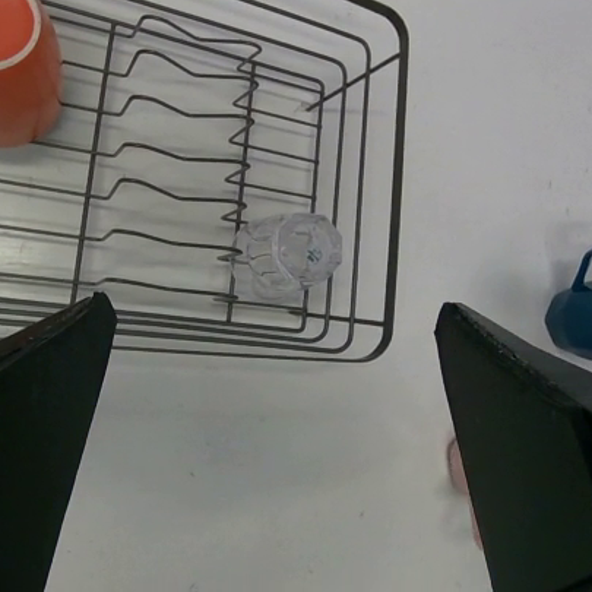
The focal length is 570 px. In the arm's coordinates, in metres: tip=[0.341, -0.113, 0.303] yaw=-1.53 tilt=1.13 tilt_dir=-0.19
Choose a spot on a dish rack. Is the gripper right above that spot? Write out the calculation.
Dish rack: pixel (234, 95)
Where the gripper would land: (115, 338)
Offset right in the image: about 0.080 m
Offset up in the image: about 0.198 m
Image right, in the arm's axes = (cos(yaw), sin(yaw)) = (cos(-1.53), sin(-1.53)) = (0.041, -0.999)
Image up, in the arm's axes = (-sin(yaw), cos(yaw)) = (0.999, 0.041)
Move = offset right * image right + offset up * image up = 0.080 * (0.041, -0.999) + 0.198 * (0.999, 0.041) = (0.201, -0.072) m
Goal = tip + move = (0.341, -0.113) + (0.201, -0.072) = (0.542, -0.185) m
Length of the move = sqrt(0.201^2 + (-0.072)^2) = 0.214 m
Lined up (within 0.02 m)? 0.214 >= 0.02, so no
